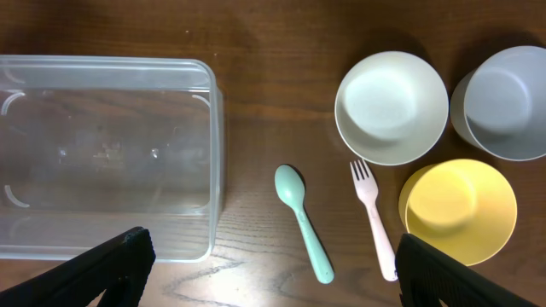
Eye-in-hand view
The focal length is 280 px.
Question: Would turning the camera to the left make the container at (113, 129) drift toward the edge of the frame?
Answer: No

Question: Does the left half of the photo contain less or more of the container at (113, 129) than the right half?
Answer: More

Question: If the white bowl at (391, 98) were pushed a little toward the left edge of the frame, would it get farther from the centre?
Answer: No

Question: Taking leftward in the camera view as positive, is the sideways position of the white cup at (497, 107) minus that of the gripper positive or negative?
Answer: Negative

